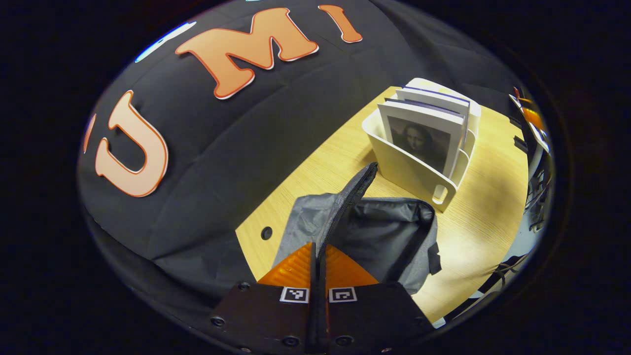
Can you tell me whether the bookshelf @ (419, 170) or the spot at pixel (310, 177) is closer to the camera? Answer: the bookshelf @ (419, 170)
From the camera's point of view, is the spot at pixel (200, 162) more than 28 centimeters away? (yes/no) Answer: yes
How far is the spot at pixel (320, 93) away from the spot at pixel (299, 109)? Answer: about 11.2 centimeters
